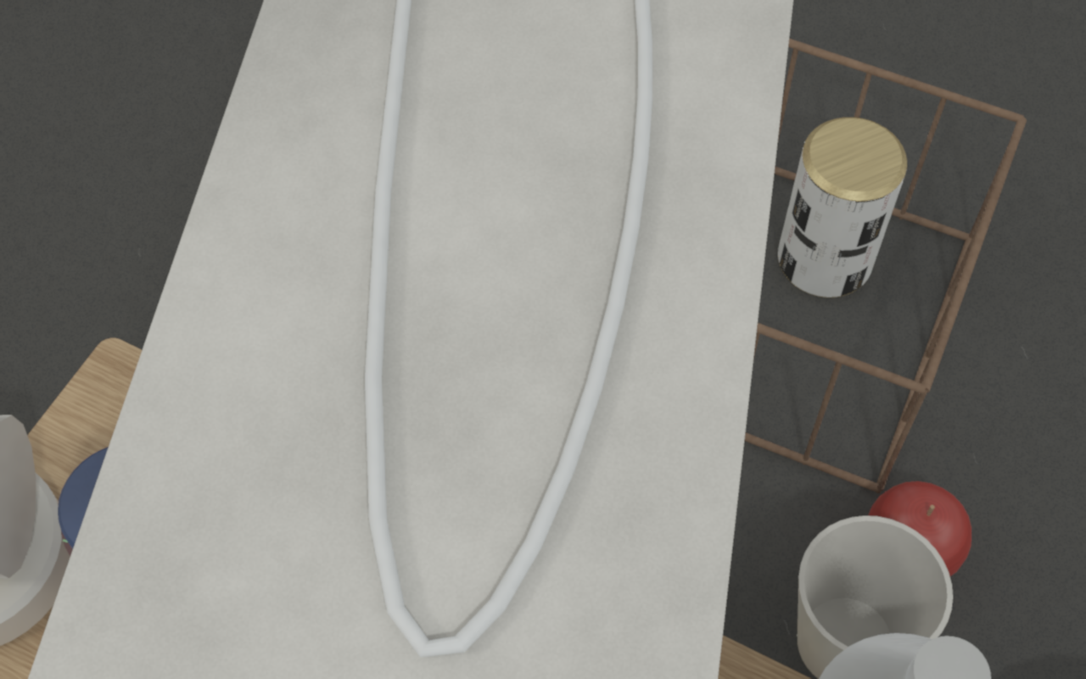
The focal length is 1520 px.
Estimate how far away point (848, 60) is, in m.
0.98
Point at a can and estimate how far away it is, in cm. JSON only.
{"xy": [841, 205], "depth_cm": 95.3}
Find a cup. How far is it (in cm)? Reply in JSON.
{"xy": [868, 587], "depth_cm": 91.8}
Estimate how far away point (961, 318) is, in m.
1.04
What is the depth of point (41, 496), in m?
0.93
